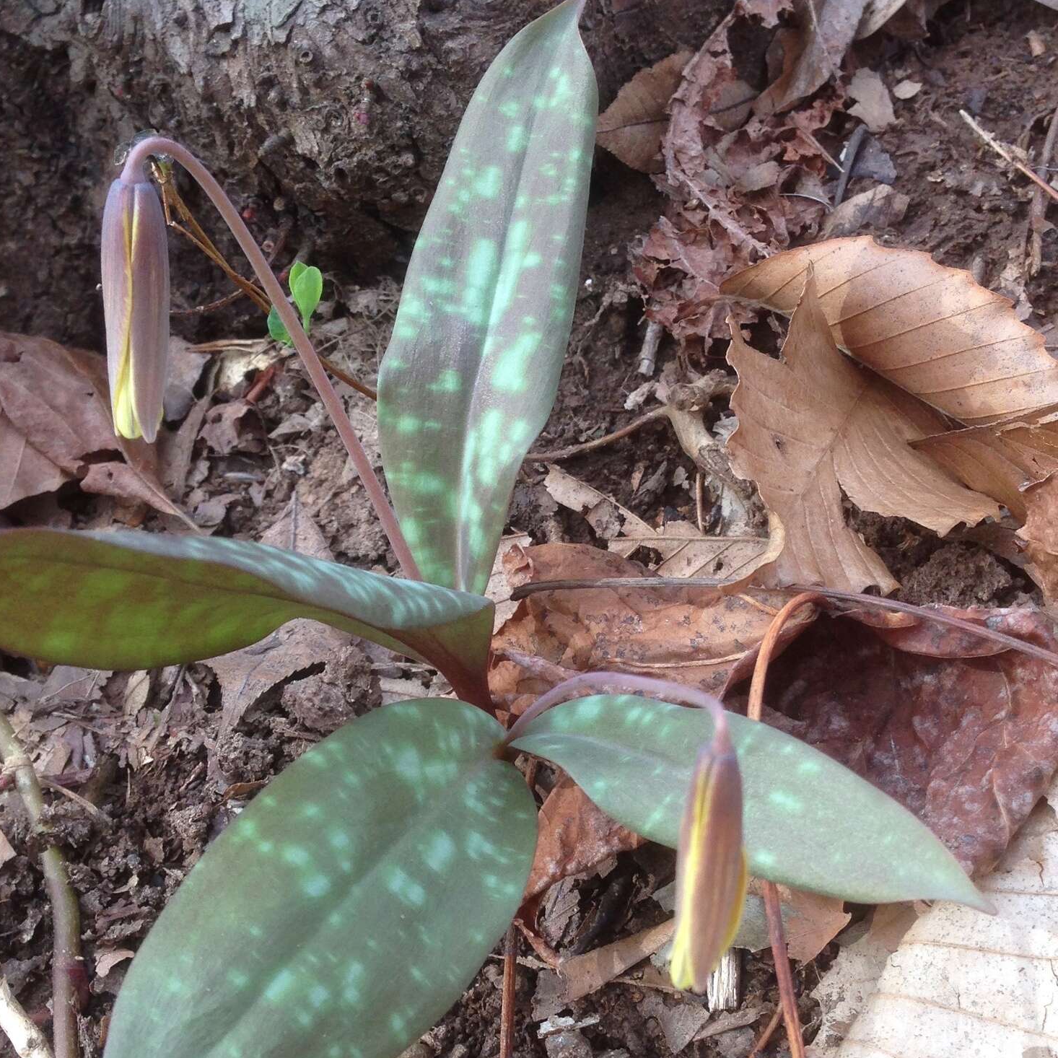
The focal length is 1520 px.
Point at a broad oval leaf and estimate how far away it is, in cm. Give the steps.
Position in the image: (489, 300)
Endpoints: (427, 575), (556, 7)
Size in the image = sqrt((556 - 427)**2 + (575 - 7)**2) = 582 px
True size ~ 8.3 cm
Depth = focal length * true size / size in the image = 1520 * 8.3 / 582 = 21.7 cm
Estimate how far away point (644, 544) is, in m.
0.24
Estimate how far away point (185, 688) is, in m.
0.25
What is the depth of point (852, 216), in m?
0.25
